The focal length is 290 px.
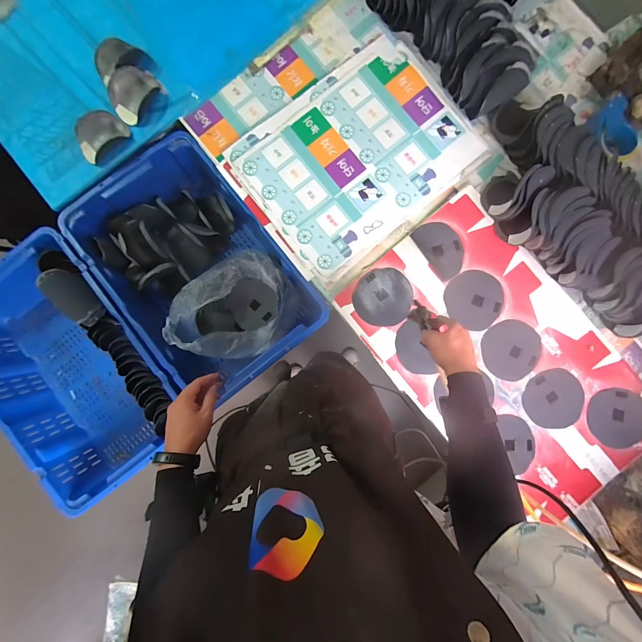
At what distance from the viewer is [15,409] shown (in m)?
0.82

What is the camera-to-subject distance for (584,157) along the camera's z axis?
0.66 metres

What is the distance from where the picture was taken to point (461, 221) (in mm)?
753

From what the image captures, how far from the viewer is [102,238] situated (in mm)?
825

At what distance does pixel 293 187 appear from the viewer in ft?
2.52

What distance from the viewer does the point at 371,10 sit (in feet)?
2.63

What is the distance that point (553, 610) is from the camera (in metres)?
0.22

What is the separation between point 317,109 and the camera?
2.568 ft

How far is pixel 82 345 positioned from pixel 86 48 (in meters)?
0.86

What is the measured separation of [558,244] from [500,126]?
404 mm

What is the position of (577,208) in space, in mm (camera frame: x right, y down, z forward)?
(584, -257, 663)

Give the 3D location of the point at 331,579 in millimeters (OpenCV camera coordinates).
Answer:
(8, 191, 215)

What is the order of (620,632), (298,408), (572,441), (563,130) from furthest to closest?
(572,441) > (563,130) > (298,408) > (620,632)

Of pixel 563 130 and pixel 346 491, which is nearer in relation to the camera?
pixel 346 491

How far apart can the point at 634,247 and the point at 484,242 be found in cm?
30.7

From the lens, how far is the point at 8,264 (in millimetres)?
802

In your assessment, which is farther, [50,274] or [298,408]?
[50,274]

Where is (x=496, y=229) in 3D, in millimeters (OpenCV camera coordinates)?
(447, -233, 741)

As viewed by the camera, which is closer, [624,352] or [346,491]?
[346,491]

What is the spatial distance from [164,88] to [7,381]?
950mm

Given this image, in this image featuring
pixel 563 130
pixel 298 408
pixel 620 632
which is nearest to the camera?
pixel 620 632

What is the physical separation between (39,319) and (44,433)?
0.36m

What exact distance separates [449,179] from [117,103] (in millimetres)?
915
